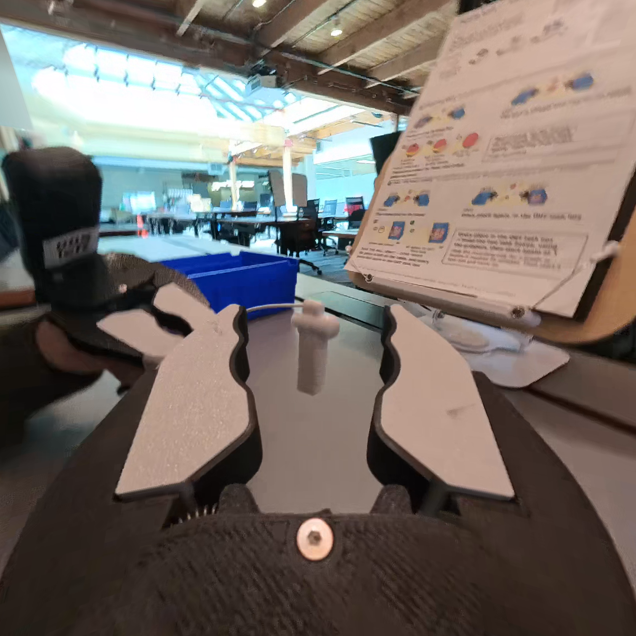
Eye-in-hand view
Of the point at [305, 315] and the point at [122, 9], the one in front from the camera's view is the point at [305, 315].
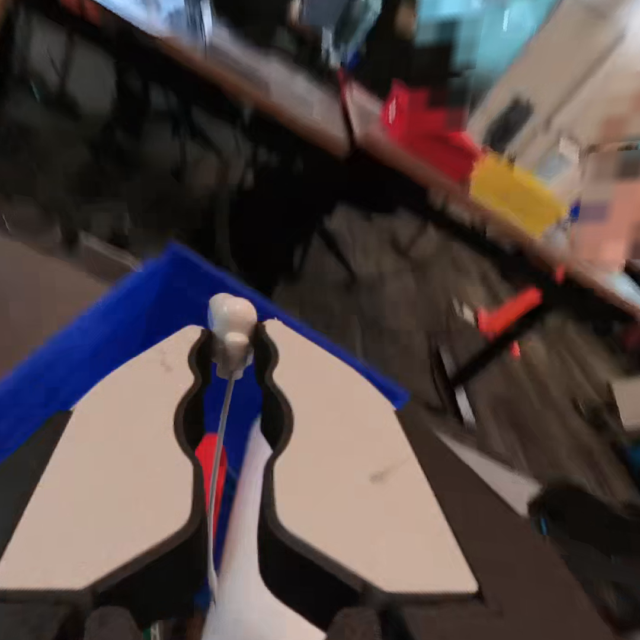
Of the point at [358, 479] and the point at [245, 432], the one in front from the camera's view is the point at [358, 479].
